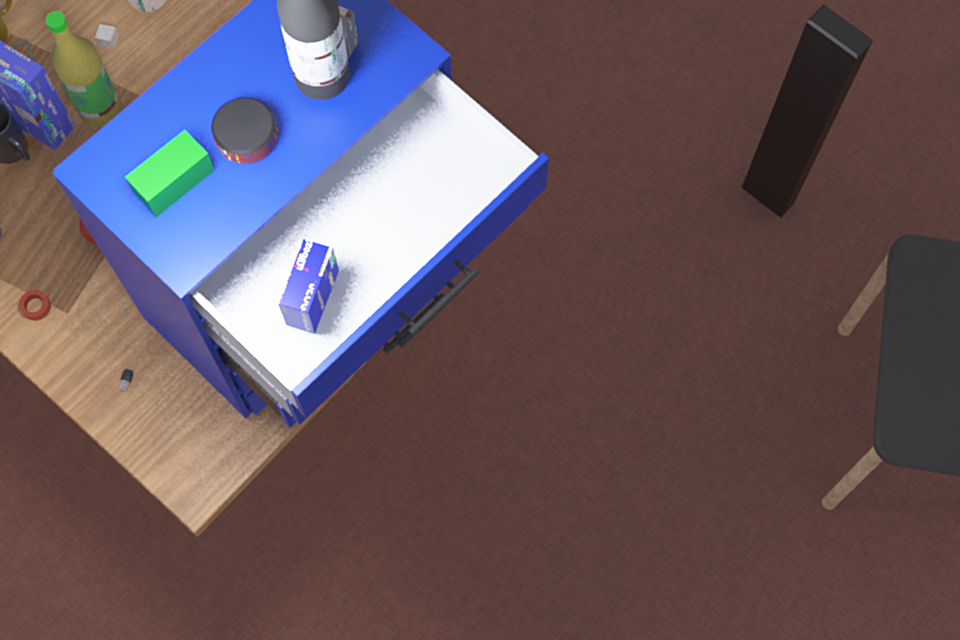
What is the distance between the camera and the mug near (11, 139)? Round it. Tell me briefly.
Around 2.5 meters.

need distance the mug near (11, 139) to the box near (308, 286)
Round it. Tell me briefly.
Around 0.9 meters.

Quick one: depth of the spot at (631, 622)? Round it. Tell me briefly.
Looks like 3.0 meters.

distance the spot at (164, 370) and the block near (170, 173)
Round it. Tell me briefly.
Around 0.6 meters.

